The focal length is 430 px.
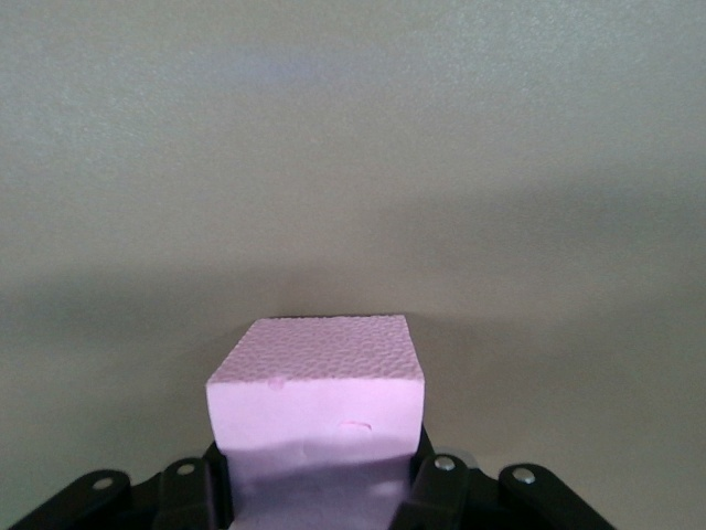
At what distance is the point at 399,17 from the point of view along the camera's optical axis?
152 millimetres

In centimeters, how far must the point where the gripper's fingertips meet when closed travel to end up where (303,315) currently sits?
4.3

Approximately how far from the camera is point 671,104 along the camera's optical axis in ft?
0.521

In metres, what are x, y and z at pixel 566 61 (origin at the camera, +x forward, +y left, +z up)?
(0.154, -0.077, 0.075)

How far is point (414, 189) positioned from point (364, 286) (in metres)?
0.043

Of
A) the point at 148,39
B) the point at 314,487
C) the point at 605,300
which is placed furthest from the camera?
the point at 605,300

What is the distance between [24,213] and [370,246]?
13.4 cm

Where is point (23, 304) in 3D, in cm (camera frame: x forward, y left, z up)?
(17.2, 13.5, -1.5)

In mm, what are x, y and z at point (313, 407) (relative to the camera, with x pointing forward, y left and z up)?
(114, 11, -38)

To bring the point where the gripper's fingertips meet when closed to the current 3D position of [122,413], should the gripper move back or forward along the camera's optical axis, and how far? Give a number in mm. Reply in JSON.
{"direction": "forward", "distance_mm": 20}

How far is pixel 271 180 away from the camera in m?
0.162

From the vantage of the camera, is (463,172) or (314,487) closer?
(314,487)

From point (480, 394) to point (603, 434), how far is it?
0.198ft

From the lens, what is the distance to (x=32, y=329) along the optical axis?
0.572 feet

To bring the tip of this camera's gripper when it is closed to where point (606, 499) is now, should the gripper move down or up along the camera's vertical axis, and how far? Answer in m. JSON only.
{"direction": "down", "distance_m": 0.049}

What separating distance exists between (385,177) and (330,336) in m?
0.064

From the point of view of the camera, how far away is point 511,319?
17.9 cm

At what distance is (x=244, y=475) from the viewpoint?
0.120 metres

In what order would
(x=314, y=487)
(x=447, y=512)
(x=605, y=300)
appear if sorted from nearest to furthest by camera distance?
(x=447, y=512)
(x=314, y=487)
(x=605, y=300)

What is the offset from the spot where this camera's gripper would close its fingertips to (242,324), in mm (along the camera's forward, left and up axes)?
(11, 36, 36)

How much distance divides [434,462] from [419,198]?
0.314 feet

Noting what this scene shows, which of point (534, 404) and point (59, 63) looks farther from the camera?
point (534, 404)

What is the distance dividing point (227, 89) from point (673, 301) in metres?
0.196

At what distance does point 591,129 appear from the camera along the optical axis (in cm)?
16.2

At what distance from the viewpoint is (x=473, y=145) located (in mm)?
163

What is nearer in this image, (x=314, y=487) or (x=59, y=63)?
(x=314, y=487)

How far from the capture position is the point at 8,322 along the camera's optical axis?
174 mm
